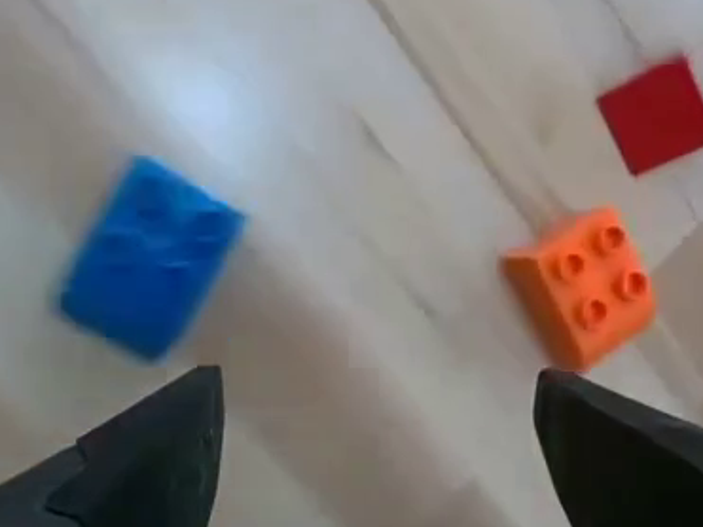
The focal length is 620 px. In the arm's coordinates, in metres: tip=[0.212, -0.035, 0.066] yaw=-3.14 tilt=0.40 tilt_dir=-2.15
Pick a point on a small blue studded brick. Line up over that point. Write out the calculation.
Small blue studded brick: pixel (148, 253)
Spot straight below the gripper: (306, 342)
Gap right in the image ≈ -0.045 m
Gap up in the image ≈ 0.026 m
Image right, in the arm's axes = (cos(yaw), sin(yaw)) = (cos(-3.14), sin(-3.14)) = (-1.000, -0.002)
Image up, in the arm's axes = (-sin(yaw), cos(yaw)) = (0.002, -1.000)
Move = gap right * image right + gap up * image up = -0.045 * (-1.000, -0.002) + 0.026 * (0.002, -1.000) = (0.045, -0.026) m
Goal = tip + move = (0.212, -0.035) + (0.045, -0.026) = (0.257, -0.061) m
Length of the move = sqrt(0.045^2 + (-0.026)^2) = 0.052 m
Lined up already (within 0.02 m)? 0.052 >= 0.02, so no
